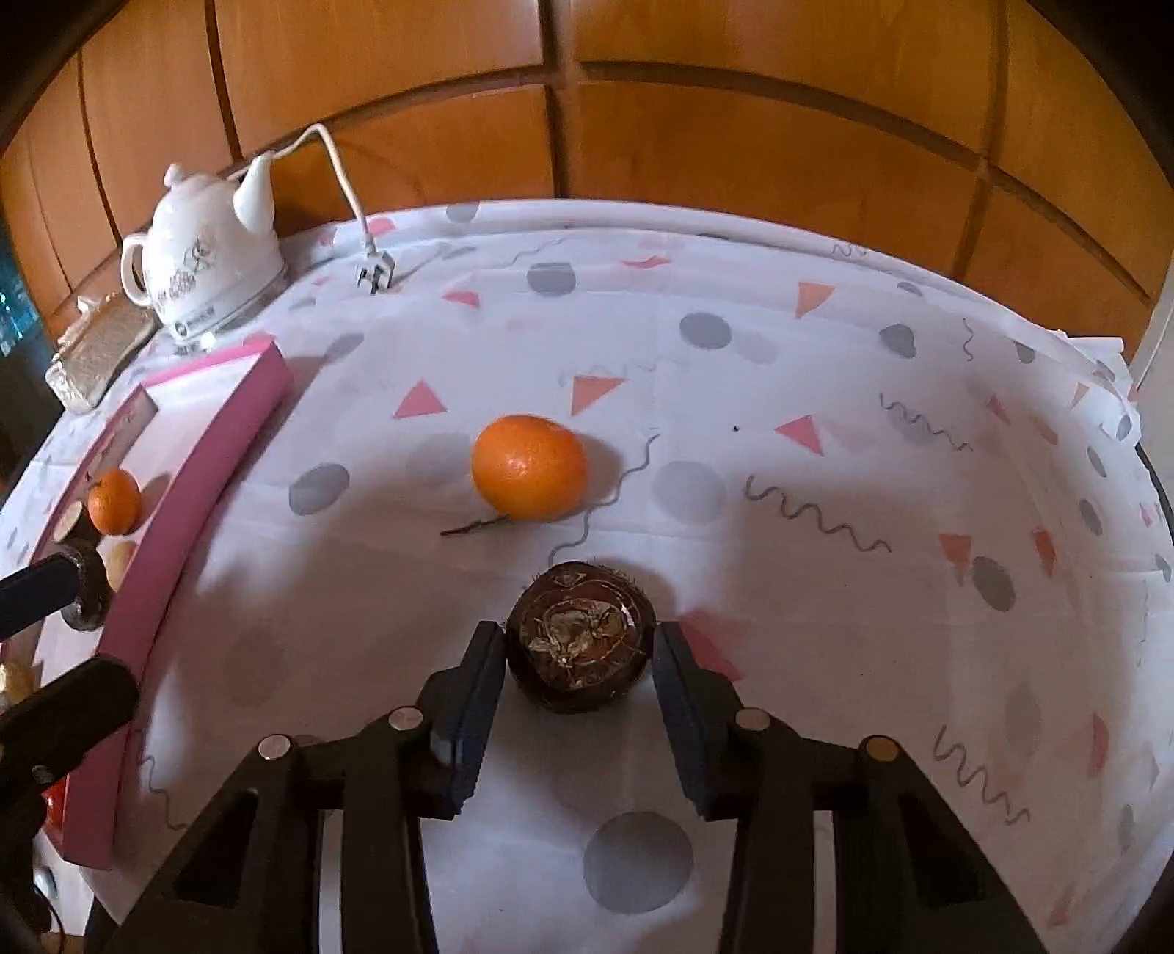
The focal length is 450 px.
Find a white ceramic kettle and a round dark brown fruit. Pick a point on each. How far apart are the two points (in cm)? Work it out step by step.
White ceramic kettle: at (226, 282), depth ≈ 27.6 cm
Round dark brown fruit: at (580, 627), depth ≈ 11.7 cm
Gap across the image ≈ 40.0 cm
Depth gap = 27.6 - 11.7 = 15.9 cm
Straight-line distance = √(gap across the image² + depth gap²) = √(40.0² + 15.9²) = 43.0 cm
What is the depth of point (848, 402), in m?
0.205
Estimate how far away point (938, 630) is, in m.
0.129
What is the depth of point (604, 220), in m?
0.322
